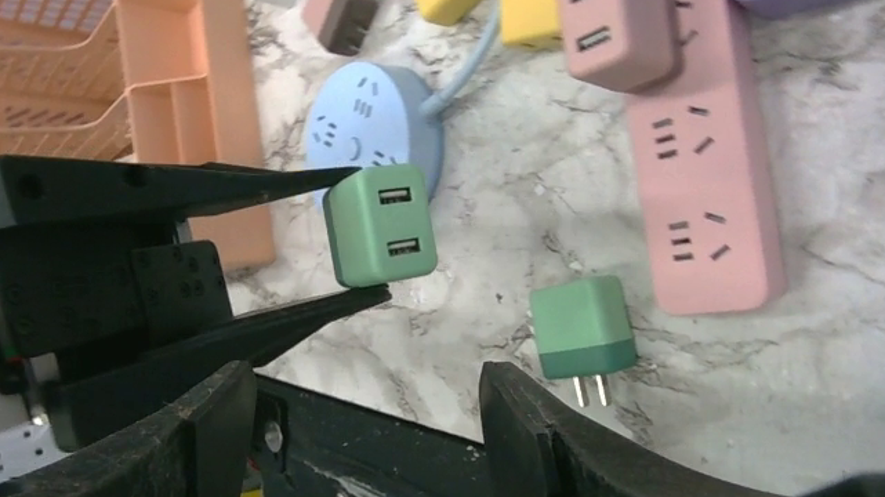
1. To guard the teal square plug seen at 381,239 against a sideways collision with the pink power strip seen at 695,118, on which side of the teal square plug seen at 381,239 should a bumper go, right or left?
right
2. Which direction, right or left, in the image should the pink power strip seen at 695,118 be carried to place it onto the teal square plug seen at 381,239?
left
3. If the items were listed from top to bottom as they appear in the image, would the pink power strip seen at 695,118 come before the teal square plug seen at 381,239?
yes
